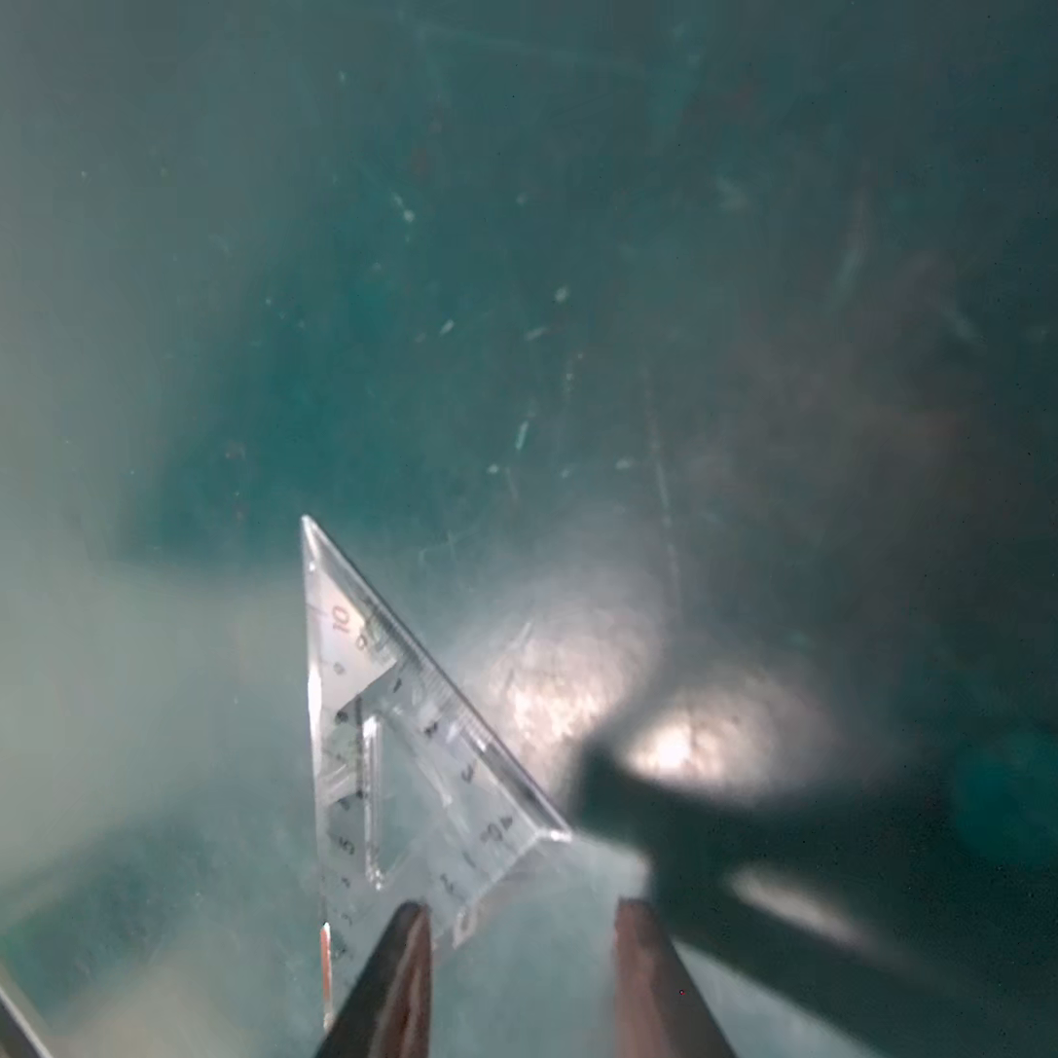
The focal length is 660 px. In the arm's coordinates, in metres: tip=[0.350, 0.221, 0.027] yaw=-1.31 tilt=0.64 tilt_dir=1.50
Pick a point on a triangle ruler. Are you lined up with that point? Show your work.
Triangle ruler: at (443, 781)
Going straight down, the gripper lands at: (567, 875)
Error right in the image ≈ -0.026 m
Error up in the image ≈ 0.007 m
Image right, in the arm's axes = (cos(yaw), sin(yaw)) = (cos(-1.31), sin(-1.31)) = (0.258, -0.966)
Image up, in the arm's axes = (-sin(yaw), cos(yaw)) = (0.966, 0.258)
Move = error right × image right + error up × image up = -0.026 × (0.258, -0.966) + 0.007 × (0.966, 0.258) = (0.000, 0.027) m
Goal = tip + move = (0.350, 0.221) + (0.000, 0.027) = (0.350, 0.248) m
Distance to move = √(0.000² + 0.027²) = 0.027 m
Lined up (within 0.02 m)? 0.027 ≥ 0.02, so no
